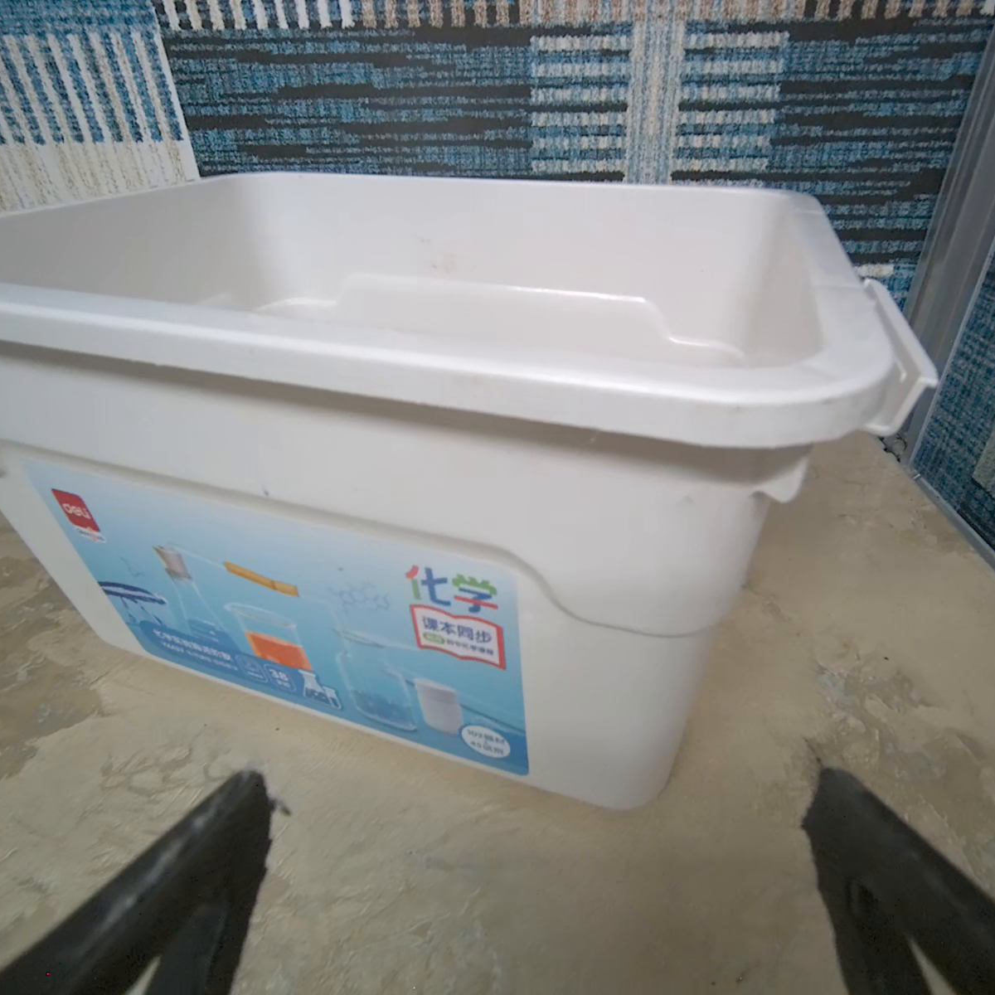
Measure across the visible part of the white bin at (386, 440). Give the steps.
Real size ≈ 27.4 cm
Edge pixels: (330, 717), (349, 175)
Size in the image = √((349 − 330)² + (717 − 175)²) = 542 px
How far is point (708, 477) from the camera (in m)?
0.109
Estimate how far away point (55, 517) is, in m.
0.205
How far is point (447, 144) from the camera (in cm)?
41.1
